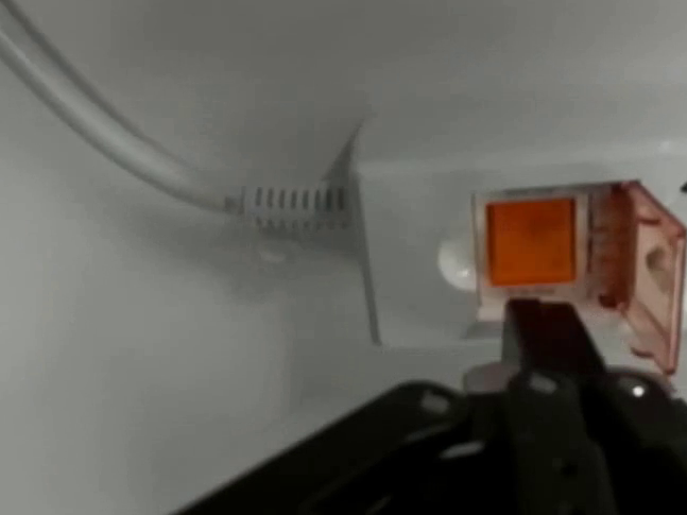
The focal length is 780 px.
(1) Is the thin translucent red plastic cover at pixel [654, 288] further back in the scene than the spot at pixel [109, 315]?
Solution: nope
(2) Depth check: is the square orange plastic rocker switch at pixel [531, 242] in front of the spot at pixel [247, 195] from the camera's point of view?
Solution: yep
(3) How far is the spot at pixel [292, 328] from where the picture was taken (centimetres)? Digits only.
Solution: 24.1
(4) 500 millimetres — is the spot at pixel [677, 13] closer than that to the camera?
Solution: yep
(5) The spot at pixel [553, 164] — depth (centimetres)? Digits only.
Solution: 17.3
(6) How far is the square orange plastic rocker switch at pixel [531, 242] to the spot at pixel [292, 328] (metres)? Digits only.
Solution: 0.087
